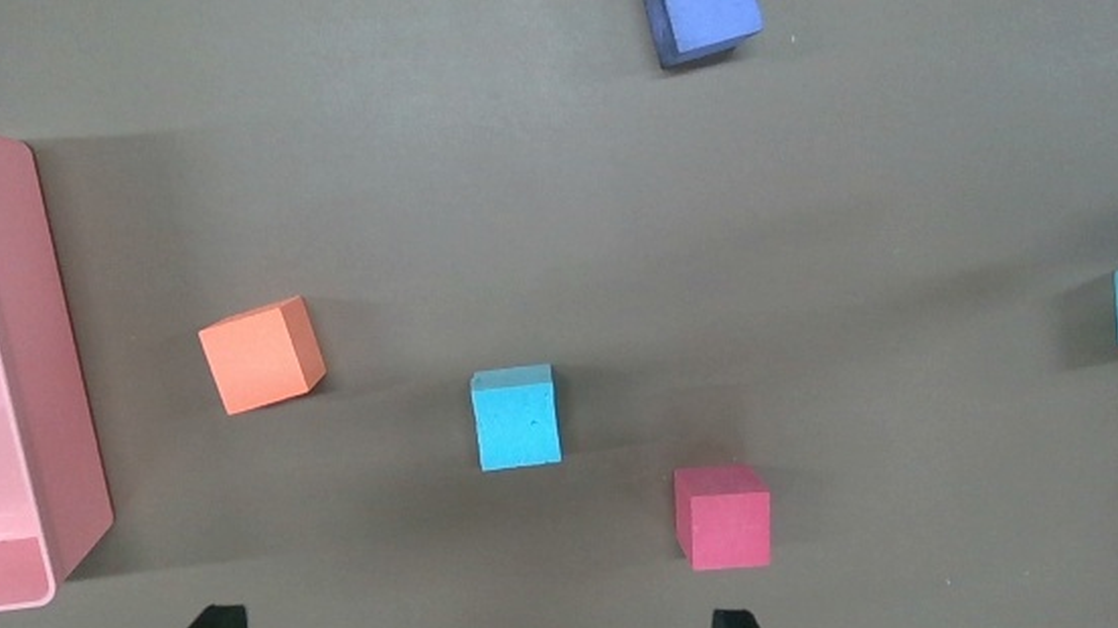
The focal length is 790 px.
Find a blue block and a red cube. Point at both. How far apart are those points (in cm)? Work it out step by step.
Blue block: pixel (515, 416), depth ≈ 55.1 cm
Red cube: pixel (722, 513), depth ≈ 57.5 cm
Offset in the image plane ≈ 16.8 cm
Depth offset = 57.5 - 55.1 = 2.4 cm
Straight-line distance = √(offset in the image plane² + depth offset²) = √(16.8² + 2.4²) = 17.0 cm
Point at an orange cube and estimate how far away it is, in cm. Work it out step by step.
Location: (258, 353)
Opposite edges: (212, 373), (316, 340)
Apparent size = √((316 - 212)² + (373 - 340)²) = 109 px
Physical size ≈ 7.5 cm
Depth = focal length × physical size / apparent size = 790 × 7.5 / 109 = 54.4 cm
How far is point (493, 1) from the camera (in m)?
0.56
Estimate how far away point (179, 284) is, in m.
0.59
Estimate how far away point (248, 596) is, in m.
0.64
